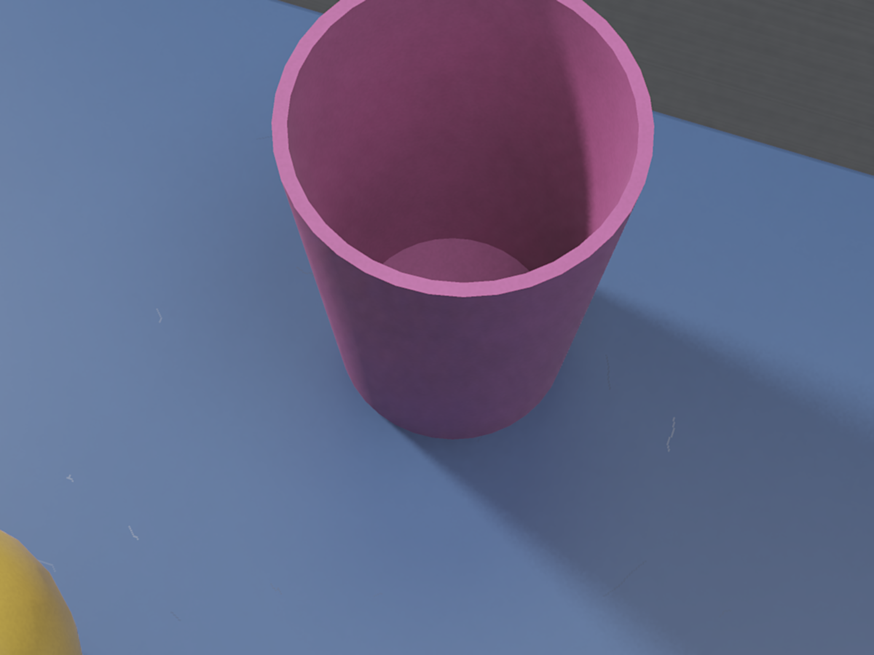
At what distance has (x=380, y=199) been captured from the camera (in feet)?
1.844

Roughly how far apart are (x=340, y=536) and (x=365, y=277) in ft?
0.328

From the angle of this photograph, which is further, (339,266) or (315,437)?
(315,437)

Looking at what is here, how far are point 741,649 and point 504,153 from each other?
0.405 feet

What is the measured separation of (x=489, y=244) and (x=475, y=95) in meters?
0.057

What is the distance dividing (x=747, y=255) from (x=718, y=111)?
34.2 centimetres

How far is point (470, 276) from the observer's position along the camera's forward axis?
0.583 metres

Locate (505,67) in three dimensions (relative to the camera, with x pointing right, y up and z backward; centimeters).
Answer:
(1.5, 5.6, -52.7)

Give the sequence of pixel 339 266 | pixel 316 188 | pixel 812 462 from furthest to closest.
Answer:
pixel 812 462 > pixel 316 188 > pixel 339 266

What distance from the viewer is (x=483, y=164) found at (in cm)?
55.9

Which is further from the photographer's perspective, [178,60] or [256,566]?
[178,60]

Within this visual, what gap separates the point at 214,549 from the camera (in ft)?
1.829

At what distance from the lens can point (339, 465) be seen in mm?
567

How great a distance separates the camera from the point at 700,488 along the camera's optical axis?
1.856 ft

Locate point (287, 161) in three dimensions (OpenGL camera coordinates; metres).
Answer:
(-0.030, 0.033, -0.485)

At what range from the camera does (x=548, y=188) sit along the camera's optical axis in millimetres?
553

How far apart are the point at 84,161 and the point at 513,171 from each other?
11.1 centimetres

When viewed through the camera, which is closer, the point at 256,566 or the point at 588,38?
the point at 588,38

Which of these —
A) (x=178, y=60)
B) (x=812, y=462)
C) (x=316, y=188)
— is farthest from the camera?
(x=178, y=60)

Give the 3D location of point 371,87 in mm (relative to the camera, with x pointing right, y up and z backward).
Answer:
(-14, 51, -526)

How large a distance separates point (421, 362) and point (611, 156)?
2.32 inches

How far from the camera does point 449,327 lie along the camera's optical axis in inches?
19.36

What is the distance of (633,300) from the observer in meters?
0.585
